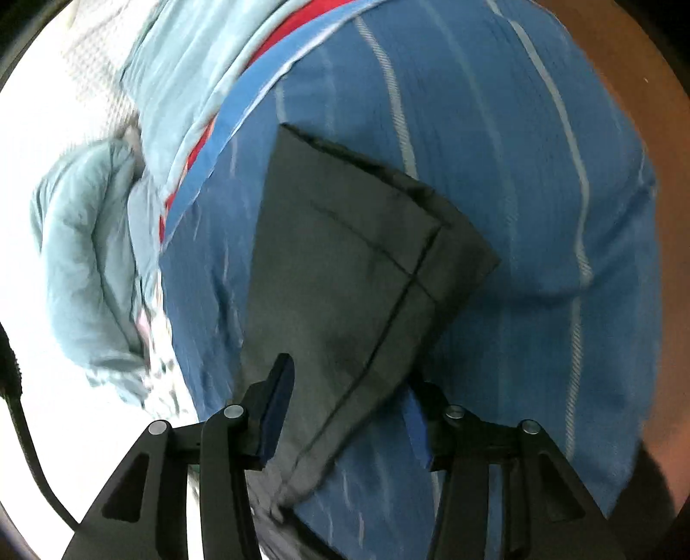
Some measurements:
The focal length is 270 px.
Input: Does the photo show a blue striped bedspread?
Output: yes
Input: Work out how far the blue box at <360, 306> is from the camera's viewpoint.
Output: blue box not found
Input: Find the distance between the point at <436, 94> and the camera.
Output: 10.1 centimeters
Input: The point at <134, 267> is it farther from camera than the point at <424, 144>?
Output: yes
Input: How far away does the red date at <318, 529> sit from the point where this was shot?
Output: not in this picture
